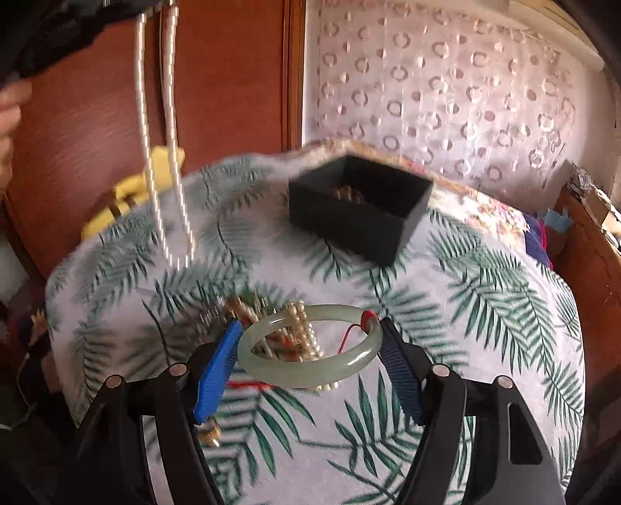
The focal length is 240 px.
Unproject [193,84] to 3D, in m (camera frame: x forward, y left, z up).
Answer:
(0.658, 0.455, 0.694)

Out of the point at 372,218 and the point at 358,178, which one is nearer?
the point at 372,218

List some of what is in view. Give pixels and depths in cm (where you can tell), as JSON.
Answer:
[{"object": "jade bangle", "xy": [311, 348]}, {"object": "leaf-print cloth", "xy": [484, 310], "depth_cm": 18.6}]

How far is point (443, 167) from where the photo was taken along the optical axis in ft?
5.486

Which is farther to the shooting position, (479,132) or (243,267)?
(479,132)

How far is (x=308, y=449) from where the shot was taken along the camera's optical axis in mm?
114

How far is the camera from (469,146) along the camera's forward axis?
1.427 metres

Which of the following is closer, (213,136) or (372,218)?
(372,218)

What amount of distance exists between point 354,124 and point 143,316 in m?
2.212

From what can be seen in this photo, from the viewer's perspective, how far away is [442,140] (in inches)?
60.73

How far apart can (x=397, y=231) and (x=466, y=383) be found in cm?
14.8

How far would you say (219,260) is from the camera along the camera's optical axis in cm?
23.1

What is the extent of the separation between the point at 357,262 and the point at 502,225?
1.073 metres

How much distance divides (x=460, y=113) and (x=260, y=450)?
2.123m

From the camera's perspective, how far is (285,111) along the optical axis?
117.3 centimetres

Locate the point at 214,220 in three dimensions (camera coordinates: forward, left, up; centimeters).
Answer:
(28.5, 12.2, 5.4)

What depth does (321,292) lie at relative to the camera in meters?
0.205

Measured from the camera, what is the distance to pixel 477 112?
121.4 cm
